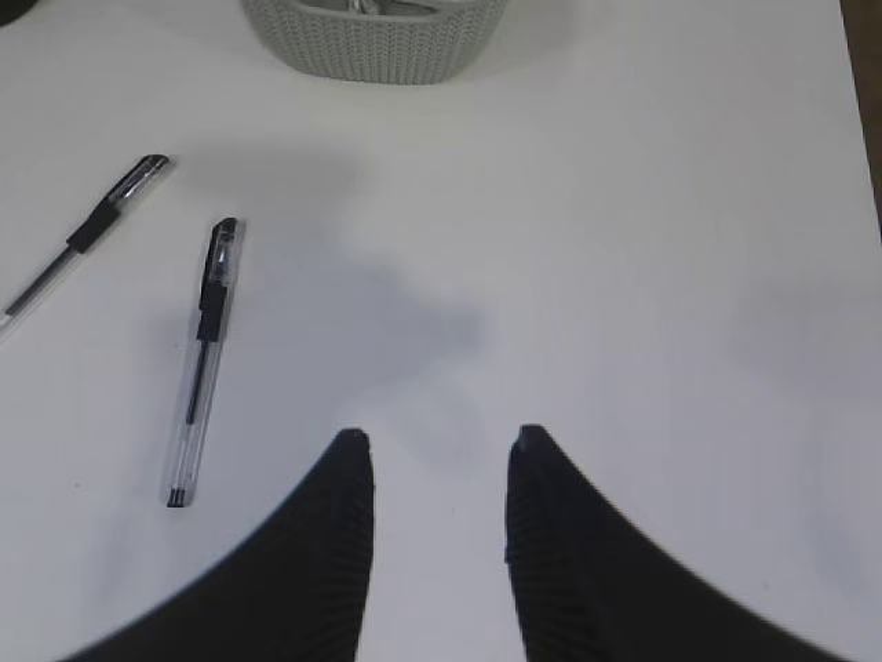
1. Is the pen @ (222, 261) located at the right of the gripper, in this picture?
Nope
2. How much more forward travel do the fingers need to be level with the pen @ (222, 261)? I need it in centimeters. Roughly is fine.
24 centimeters forward.
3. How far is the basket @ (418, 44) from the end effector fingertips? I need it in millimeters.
My estimate: 276 millimeters.
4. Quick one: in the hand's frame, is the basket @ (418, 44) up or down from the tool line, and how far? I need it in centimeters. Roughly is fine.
Move 5 centimeters up.
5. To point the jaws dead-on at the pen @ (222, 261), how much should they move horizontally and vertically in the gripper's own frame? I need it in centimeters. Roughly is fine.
The gripper should go 11 centimeters left and 5 centimeters down.
